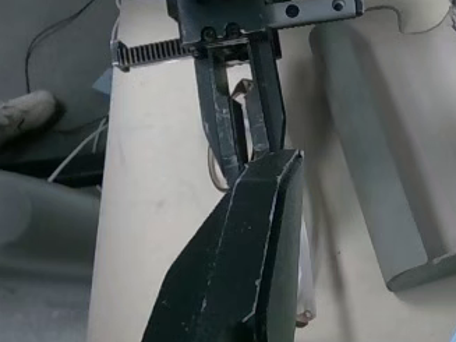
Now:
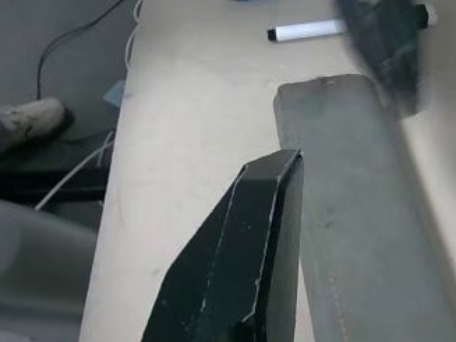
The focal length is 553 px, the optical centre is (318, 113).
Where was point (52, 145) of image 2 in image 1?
[46, 137]
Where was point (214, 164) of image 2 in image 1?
hidden
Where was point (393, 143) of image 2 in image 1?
[373, 78]
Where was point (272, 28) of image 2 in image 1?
out of view
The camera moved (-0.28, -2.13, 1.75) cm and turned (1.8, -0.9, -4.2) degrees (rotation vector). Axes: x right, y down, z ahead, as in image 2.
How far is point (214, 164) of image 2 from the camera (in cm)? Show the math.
Match in image 1: hidden, so can't triangulate
Depth ≈ 28.8 cm
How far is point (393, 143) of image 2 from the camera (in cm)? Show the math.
Match in image 1: (373, 78)
Lens distortion: small
Corrected for the turn = (373, 78) rotated by (-1.8, 0.9, 4.2) degrees = (383, 100)
Parallax in y = 100 - 143 = -43 px
Pixels from centre = 100 - 113 = -13 px
Depth = (focal length × move down - pixels from centre × move ahead) / parallax = (553 × (-2.13) - (-13) × 1.75) / (-43) = (-1177.89 - (-22.75)) / (-43) = -1155.14 / (-43) = 26.9 cm
